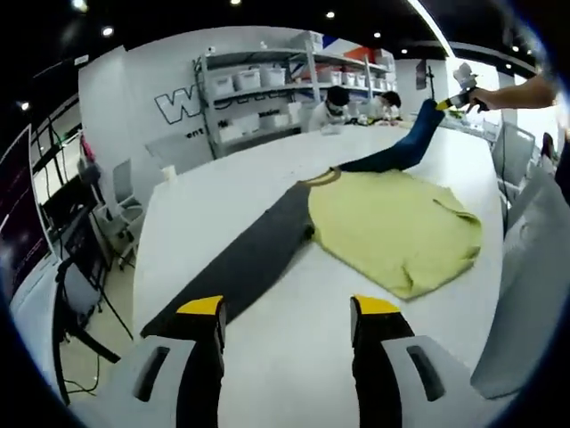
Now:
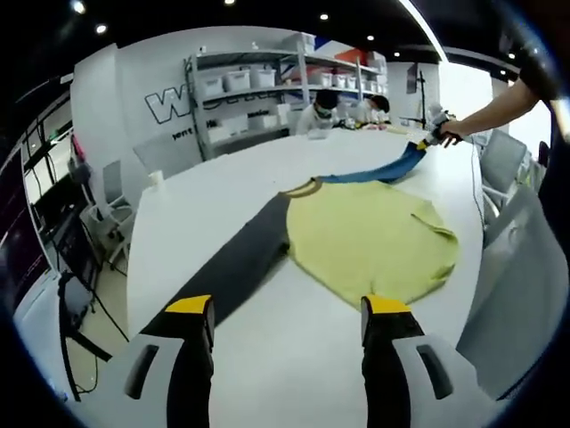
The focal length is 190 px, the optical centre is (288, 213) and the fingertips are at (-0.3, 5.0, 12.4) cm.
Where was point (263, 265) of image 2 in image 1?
[286, 251]
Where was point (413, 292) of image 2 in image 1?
[444, 275]
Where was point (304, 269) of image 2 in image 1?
[331, 254]
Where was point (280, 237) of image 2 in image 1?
[303, 223]
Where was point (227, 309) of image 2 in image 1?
[248, 300]
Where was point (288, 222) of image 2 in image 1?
[310, 208]
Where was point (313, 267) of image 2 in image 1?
[340, 251]
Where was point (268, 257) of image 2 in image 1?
[291, 243]
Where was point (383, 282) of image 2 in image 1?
[413, 264]
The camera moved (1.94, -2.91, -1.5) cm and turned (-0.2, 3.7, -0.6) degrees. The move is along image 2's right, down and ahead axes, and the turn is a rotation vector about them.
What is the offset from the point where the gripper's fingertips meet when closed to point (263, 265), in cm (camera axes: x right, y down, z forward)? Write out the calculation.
Same point in image 1: (286, 251)
Lens distortion: too large to triangulate
Estimated depth ~ 28.7 cm
Right of the camera ~ -4.0 cm
Down from the camera ~ 8.1 cm
From the fingertips = (right, down, depth) - fingertips = (-4.0, 8.1, 28.7) - (-0.3, 5.0, 12.4) = (-3.7, 3.1, 16.3) cm
If I closed now, would that point be between the fingertips? no
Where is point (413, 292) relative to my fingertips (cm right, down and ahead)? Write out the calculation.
Same point in image 1: (444, 275)
Lens distortion: too large to triangulate
Estimated depth ~ 21.0 cm
Right of the camera ~ 17.9 cm
Down from the camera ~ 11.4 cm
From the fingertips = (right, down, depth) - fingertips = (17.9, 11.4, 21.0) - (-0.3, 5.0, 12.4) = (18.2, 6.4, 8.6) cm
If I closed now, would that point be between the fingertips? no
